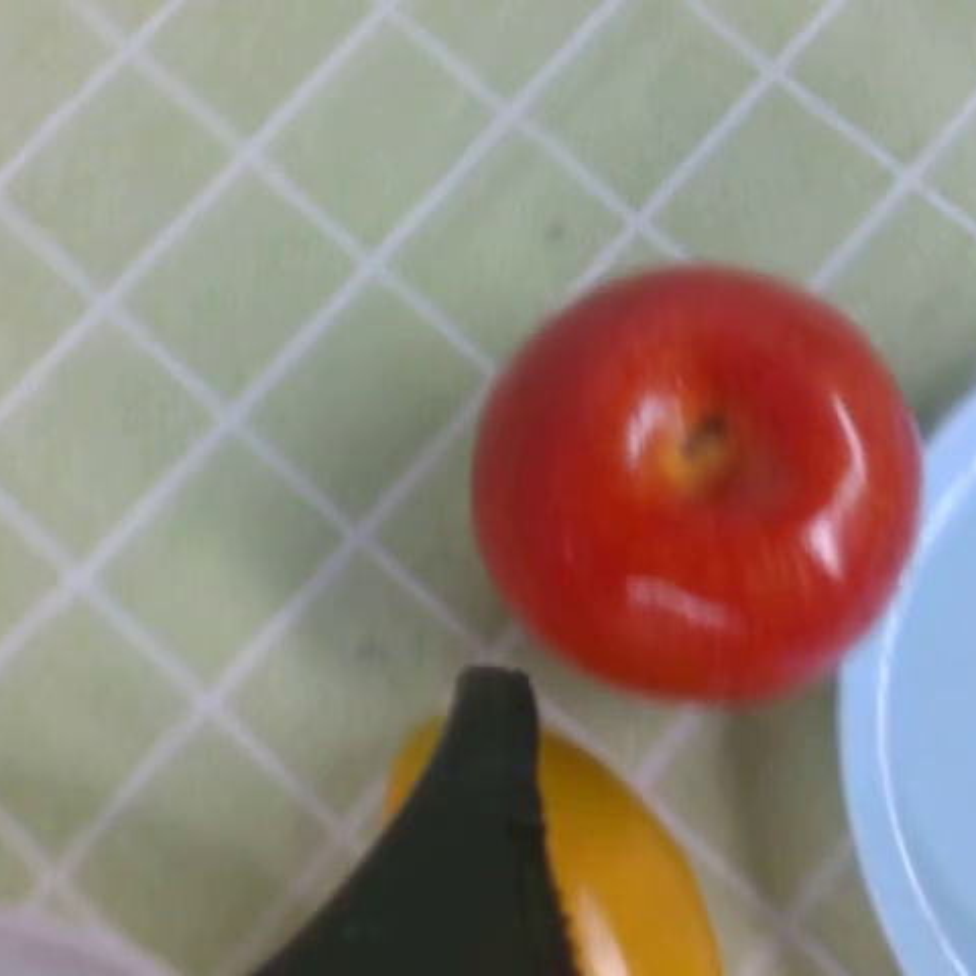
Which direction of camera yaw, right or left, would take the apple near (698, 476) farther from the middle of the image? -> Left.
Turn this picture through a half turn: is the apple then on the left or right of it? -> Left.
